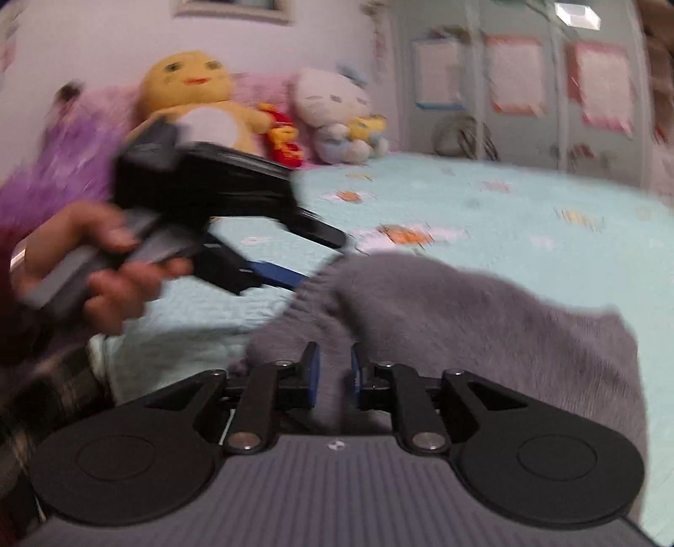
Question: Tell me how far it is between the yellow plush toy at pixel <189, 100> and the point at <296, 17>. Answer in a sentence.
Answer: I get 1.14 m.

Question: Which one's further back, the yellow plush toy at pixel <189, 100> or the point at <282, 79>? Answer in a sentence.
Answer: I think the point at <282, 79>.

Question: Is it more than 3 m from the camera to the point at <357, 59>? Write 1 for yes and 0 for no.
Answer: 0

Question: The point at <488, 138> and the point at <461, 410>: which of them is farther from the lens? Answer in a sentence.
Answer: It would be the point at <488, 138>.

